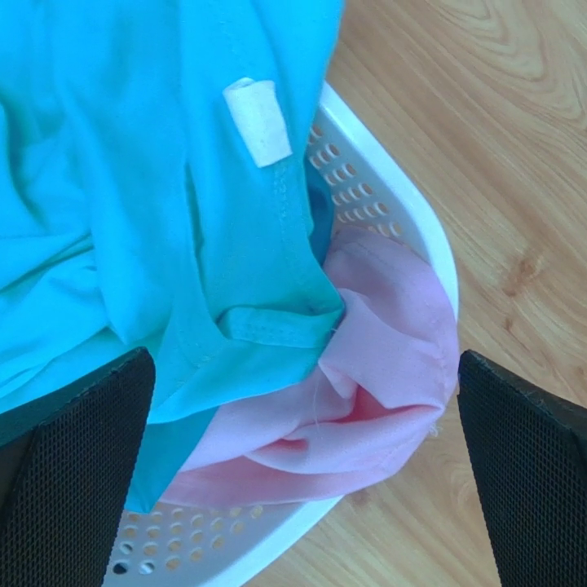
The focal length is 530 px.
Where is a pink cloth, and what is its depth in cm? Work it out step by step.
Location: (312, 441)
Opposite edges: (268, 503), (429, 266)
Span in the image = √((429 - 268)² + (503 - 266)²) = 287 px
Real span ≈ 12.9 cm
Distance from the camera = focal length × real span / span in the image = 530 × 12.9 / 287 = 23.8 cm
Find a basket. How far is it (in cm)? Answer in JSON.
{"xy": [186, 547], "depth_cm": 24.9}
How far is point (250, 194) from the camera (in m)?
0.18
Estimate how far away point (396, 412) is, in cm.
21.0
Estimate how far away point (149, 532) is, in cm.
26.0
